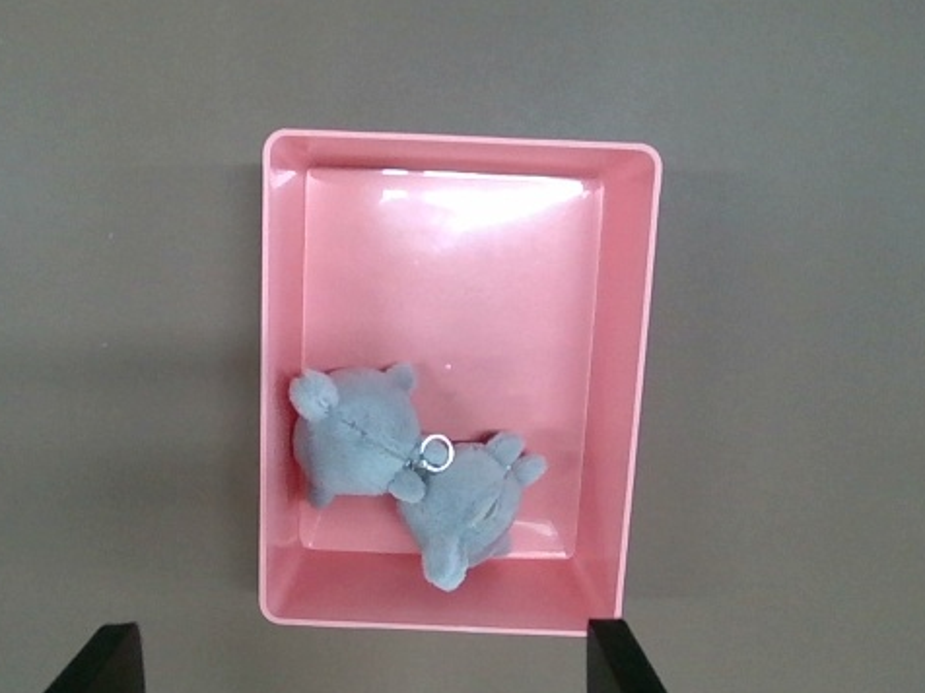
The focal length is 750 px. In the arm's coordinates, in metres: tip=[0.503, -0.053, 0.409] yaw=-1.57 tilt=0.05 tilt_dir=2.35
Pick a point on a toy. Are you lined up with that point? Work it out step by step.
Toy: pixel (401, 466)
Where the gripper would land: (412, 358)
Offset right in the picture ≈ -0.007 m
Offset up in the picture ≈ -0.067 m
Picture right, in the arm's axes = (cos(yaw), sin(yaw)) = (cos(-1.57), sin(-1.57)) = (0.001, -1.000)
Picture up, in the arm's axes = (-sin(yaw), cos(yaw)) = (1.000, 0.001)
Move = offset right × picture right + offset up × picture up = -0.007 × (0.001, -1.000) + (-0.067) × (1.000, 0.001) = (-0.067, 0.007) m
New position = tip + move = (0.503, -0.053) + (-0.067, 0.007) = (0.436, -0.046) m
Distance to move = √((-0.067)² + 0.007²) = 0.067 m
Lined up (within 0.02 m)? 0.067 ≥ 0.02, so no
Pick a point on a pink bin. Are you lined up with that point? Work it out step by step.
Pink bin: pixel (467, 263)
Where the gripper would land: (412, 358)
Offset right in the picture ≈ 0.041 m
Offset up in the picture ≈ 0.072 m
Picture right, in the arm's axes = (cos(yaw), sin(yaw)) = (cos(-1.57), sin(-1.57)) = (0.001, -1.000)
Picture up, in the arm's axes = (-sin(yaw), cos(yaw)) = (1.000, 0.001)
Move = offset right × picture right + offset up × picture up = 0.041 × (0.001, -1.000) + 0.072 × (1.000, 0.001) = (0.072, -0.041) m
New position = tip + move = (0.503, -0.053) + (0.072, -0.041) = (0.575, -0.094) m
Distance to move = √(0.072² + (-0.041)²) = 0.083 m
Lined up (within 0.02 m)? 0.083 ≥ 0.02, so no
